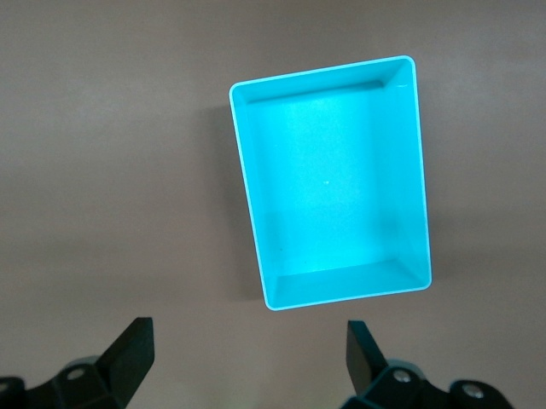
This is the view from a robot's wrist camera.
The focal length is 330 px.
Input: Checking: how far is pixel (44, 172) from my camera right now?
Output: about 54.4 centimetres
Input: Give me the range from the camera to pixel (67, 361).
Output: about 60.2 centimetres
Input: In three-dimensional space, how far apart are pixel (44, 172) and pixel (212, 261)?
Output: about 31.4 centimetres
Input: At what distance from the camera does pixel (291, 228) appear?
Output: about 55.9 centimetres
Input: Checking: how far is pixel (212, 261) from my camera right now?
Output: about 56.8 centimetres
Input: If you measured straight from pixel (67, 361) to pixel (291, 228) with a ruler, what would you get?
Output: about 48.0 centimetres
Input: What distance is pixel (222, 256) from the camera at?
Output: about 56.7 centimetres
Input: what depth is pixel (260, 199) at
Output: about 54.1 centimetres
